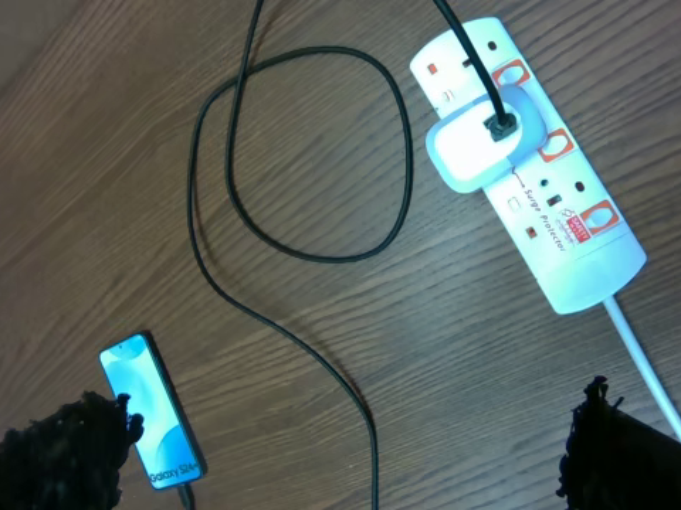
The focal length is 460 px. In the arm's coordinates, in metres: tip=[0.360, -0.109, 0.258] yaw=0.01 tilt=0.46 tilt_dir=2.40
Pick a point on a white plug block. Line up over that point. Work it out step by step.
White plug block: pixel (559, 213)
Spot straight below the gripper: (475, 261)
Error right in the picture: about 0.054 m
Error up in the picture: about 0.038 m
Picture right, in the arm's axes = (cos(yaw), sin(yaw)) = (cos(0.01), sin(0.01)) = (1.000, 0.010)
Picture up, in the arm's axes = (-sin(yaw), cos(yaw)) = (-0.010, 1.000)
Move = error right * picture right + error up * picture up = 0.054 * (1.000, 0.010) + 0.038 * (-0.010, 1.000) = (0.054, 0.039) m
Target = tip + move = (0.360, -0.109) + (0.054, 0.039) = (0.414, -0.070) m
Distance to move = sqrt(0.054^2 + 0.039^2) = 0.067 m
Already lined up (within 0.02 m)? 0.067 >= 0.02, so no
